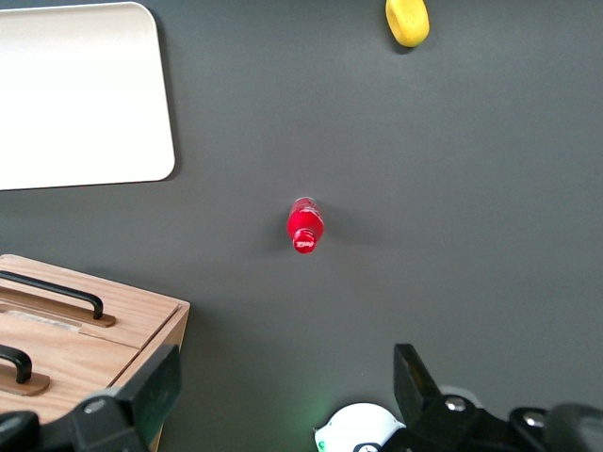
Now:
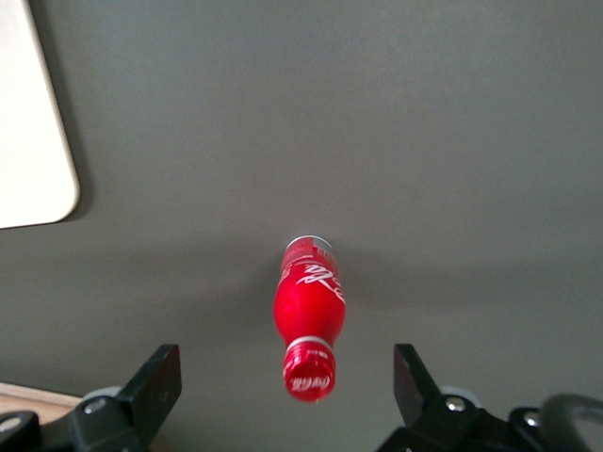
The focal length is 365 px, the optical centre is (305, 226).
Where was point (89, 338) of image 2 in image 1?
[169, 253]
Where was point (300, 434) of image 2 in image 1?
[293, 324]
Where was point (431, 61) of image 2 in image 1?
[380, 101]
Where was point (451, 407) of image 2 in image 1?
on the gripper
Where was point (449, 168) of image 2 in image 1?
[389, 161]
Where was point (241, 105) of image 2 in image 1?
[272, 119]
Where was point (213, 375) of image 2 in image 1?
[242, 281]
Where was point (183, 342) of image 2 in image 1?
[226, 259]
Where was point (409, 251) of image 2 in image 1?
[365, 210]
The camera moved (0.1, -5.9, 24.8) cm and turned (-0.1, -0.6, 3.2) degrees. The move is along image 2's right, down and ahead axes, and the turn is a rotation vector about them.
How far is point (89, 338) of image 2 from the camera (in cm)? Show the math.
Match in image 1: (169, 253)
Lens distortion: small
Corrected for the turn = (169, 253) rotated by (0.1, 0.6, -3.2) degrees = (175, 260)
Parallax in x = 175 - 89 = 86 px
Pixels from centre = 175 - 305 = -130 px
Depth = (focal length * move right - pixels from centre * move ahead) / parallax = (365 * 0.1 - (-130) * 24.8) / 86 = (36.5 - (-3224)) / 86 = 3260.5 / 86 = 37.9 cm
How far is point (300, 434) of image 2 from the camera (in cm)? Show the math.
Match in image 1: (293, 324)
Lens distortion: small
Corrected for the turn = (293, 324) rotated by (0.1, 0.6, -3.2) degrees = (302, 324)
Parallax in y = 324 - 434 = -110 px
Pixels from centre = 324 - 226 = 98 px
Depth = (focal length * move down - pixels from centre * move ahead) / parallax = (365 * (-5.9) - 98 * 24.8) / (-110) = (-2153.5 - 2430.4) / (-110) = -4583.9 / (-110) = 41.7 cm
